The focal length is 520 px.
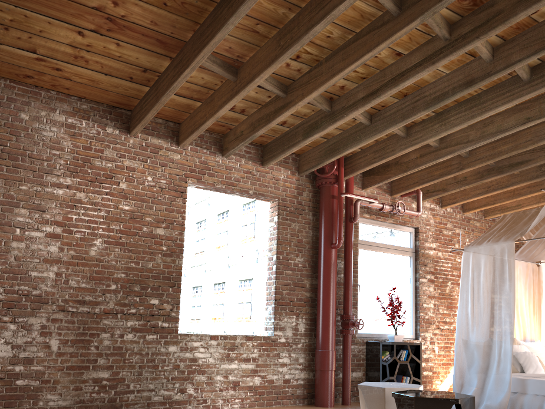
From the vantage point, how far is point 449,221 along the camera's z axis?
346 inches

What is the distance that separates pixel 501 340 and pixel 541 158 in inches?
95.4

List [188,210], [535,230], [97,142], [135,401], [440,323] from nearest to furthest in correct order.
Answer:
[135,401] → [97,142] → [535,230] → [440,323] → [188,210]

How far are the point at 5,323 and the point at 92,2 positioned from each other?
3041 millimetres

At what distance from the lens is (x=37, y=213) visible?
5374 mm

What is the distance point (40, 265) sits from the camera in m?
5.28

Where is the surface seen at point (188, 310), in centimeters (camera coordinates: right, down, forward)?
(-570, 727, 3525)

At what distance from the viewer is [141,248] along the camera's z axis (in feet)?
19.2

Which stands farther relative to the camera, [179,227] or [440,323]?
[440,323]

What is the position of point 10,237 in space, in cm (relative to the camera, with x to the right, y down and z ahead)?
(-257, 33, 520)

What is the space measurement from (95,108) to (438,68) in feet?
12.0

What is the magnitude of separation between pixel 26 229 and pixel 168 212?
4.93ft

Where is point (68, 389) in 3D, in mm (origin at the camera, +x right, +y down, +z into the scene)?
(-2053, 1864, 5170)

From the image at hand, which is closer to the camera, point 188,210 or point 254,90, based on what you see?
point 254,90

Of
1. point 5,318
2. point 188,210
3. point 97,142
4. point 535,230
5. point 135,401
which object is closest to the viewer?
point 5,318

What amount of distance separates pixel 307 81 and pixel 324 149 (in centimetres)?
172

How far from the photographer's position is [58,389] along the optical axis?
5.13 m

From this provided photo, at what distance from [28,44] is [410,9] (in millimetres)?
3348

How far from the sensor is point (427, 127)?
613 cm

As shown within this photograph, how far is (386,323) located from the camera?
7729mm

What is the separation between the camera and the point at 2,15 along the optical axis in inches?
178

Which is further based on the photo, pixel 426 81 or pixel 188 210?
pixel 188 210

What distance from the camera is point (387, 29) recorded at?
169 inches
